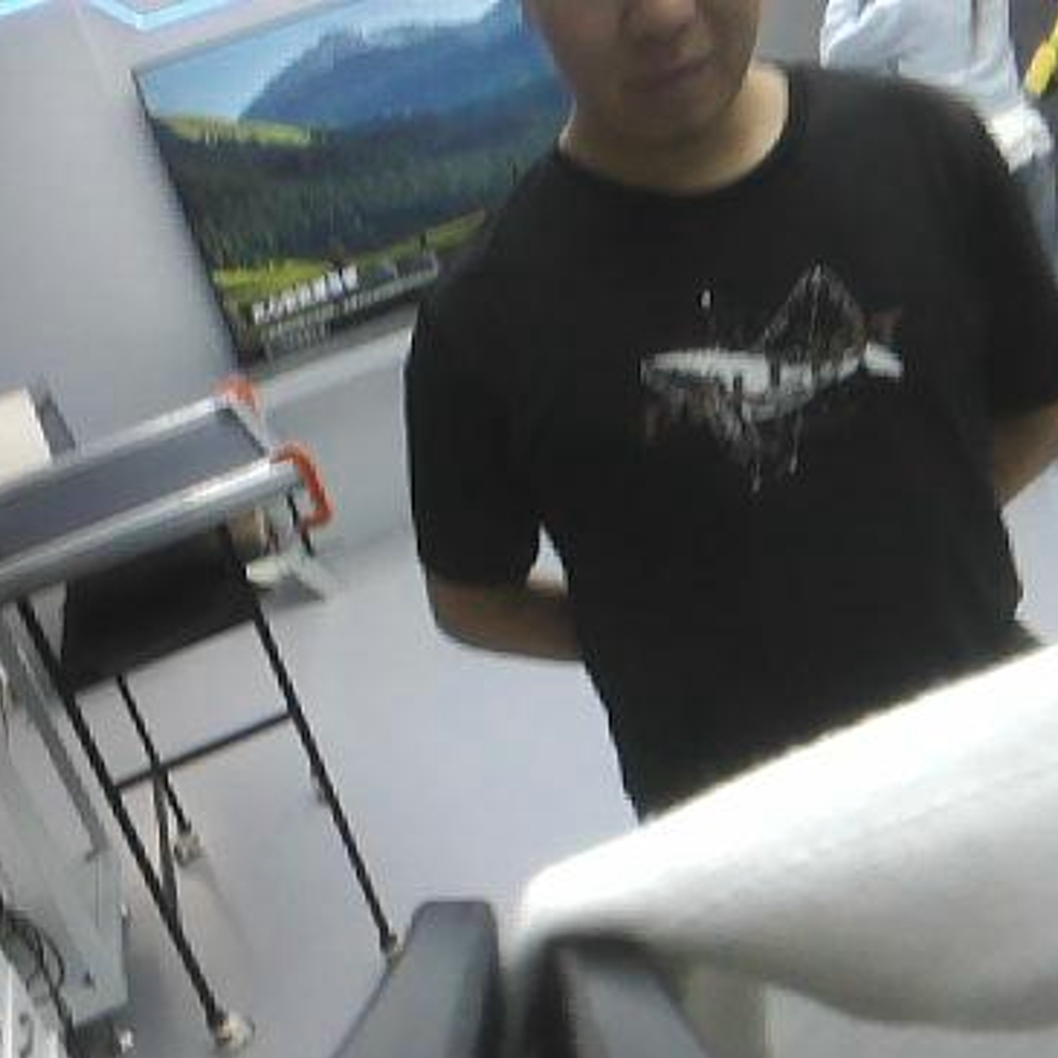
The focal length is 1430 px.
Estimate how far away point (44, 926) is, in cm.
267.7
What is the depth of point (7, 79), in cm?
437.5
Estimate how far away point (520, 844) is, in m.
2.970
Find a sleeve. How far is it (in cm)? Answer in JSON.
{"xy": [476, 520], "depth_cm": 103.8}
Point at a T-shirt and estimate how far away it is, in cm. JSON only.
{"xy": [734, 389], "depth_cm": 91.7}
